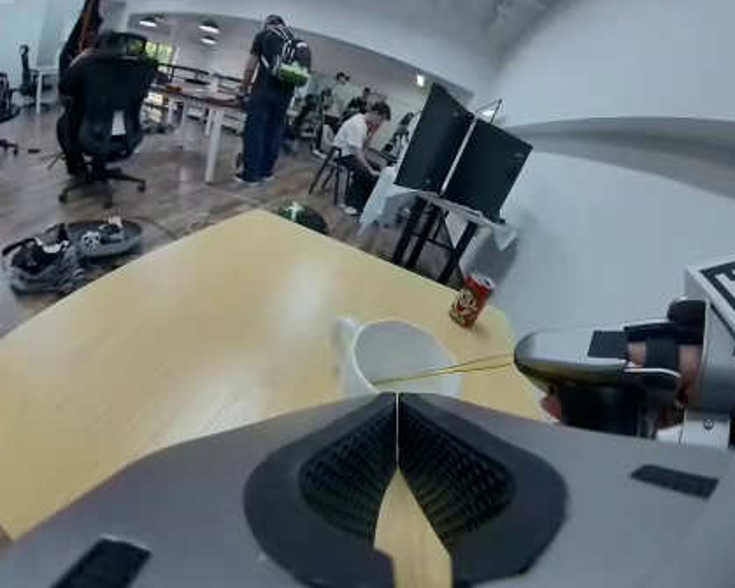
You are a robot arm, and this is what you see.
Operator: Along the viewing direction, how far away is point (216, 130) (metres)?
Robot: 1.993 m.
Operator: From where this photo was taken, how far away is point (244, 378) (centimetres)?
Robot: 25.9 cm.
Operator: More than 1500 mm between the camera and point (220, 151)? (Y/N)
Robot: Y.
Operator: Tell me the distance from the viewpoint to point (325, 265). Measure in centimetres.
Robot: 47.3 cm.
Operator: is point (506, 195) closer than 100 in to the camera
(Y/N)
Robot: Y.
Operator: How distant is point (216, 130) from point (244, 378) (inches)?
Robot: 103.9 in.
